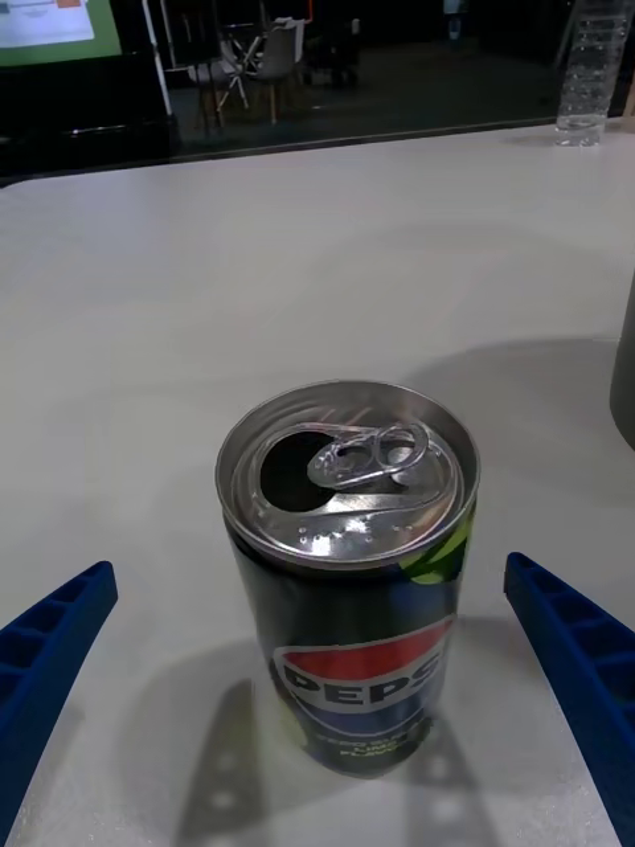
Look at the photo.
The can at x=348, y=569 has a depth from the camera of 9 cm.
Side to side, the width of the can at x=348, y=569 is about 5 cm.
